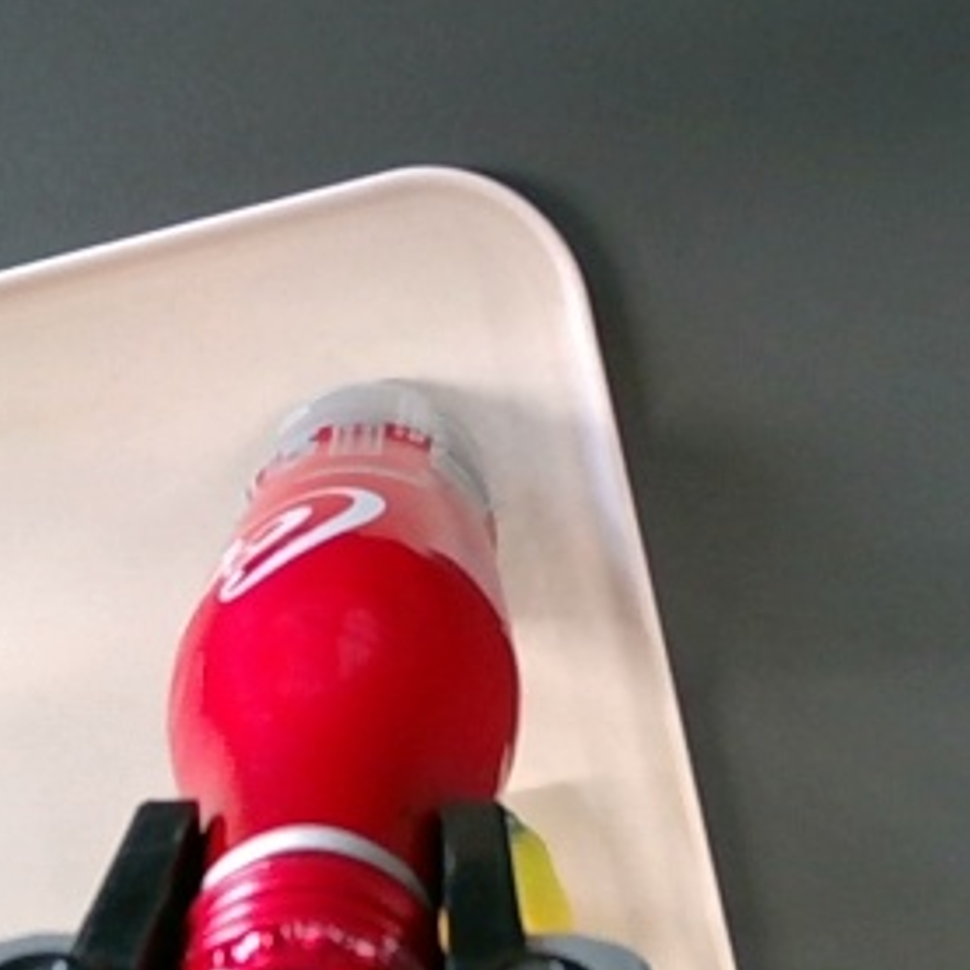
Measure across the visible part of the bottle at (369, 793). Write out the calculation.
Physical size ≈ 3.8 cm
Edges: (182, 790), (497, 796)
Apparent size = √((497 - 182)² + (796 - 790)²) = 315 px
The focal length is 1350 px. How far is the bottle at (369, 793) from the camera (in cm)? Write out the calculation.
Depth = focal length · physical size / apparent size = 1350 · 3.8 / 315 = 16.3 cm
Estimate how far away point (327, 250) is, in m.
0.295
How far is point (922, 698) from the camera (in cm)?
29.1
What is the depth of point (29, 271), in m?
0.305
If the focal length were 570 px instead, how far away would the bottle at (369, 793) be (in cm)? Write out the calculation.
Depth = focal length · physical size / apparent size = 570 · 3.8 / 315 = 6.9 cm
